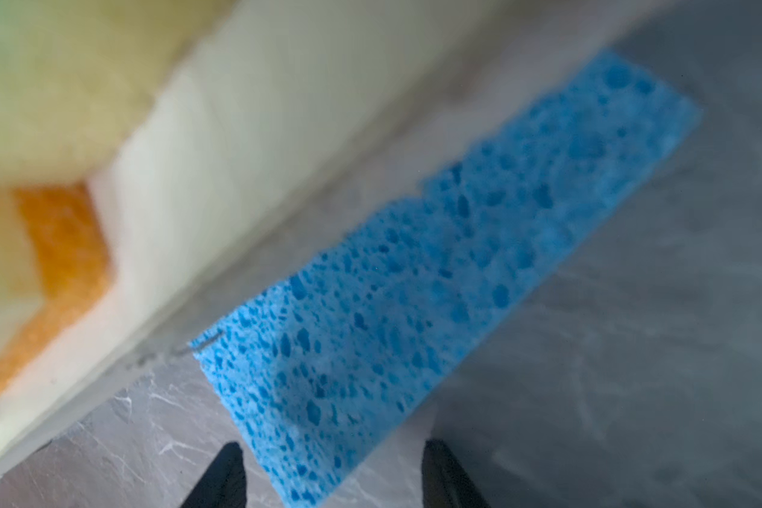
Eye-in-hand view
Prompt: For alignment with the blue sponge, how should the TCP move across and up or down in its own frame, in cm?
Response: To face the blue sponge head-on, the hand should translate 0.1 cm left and 1.9 cm up.

Prompt: how far do the fingers have to go forward to get to the blue sponge
(Unit: cm)
Response: The axial distance from the jaws to the blue sponge is 1.1 cm.

